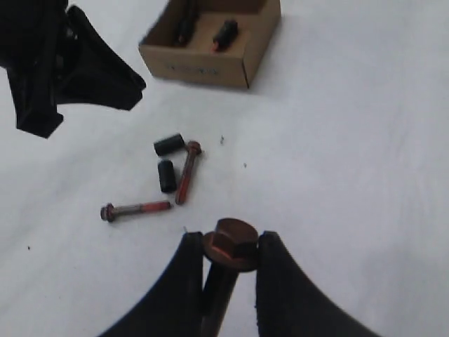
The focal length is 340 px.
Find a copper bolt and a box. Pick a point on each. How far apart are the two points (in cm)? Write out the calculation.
Copper bolt: at (218, 292), depth: about 10.3 cm
Box: at (211, 67), depth: about 43.0 cm
Gap across the image: about 15.0 cm
Depth gap = 43.0 - 10.3 = 32.7 cm
Distance = sqrt(gap across the image^2 + depth gap^2) = sqrt(15.0^2 + 32.7^2) = 36.0 cm
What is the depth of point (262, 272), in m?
0.090
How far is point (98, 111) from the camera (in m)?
0.473
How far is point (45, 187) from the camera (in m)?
0.420
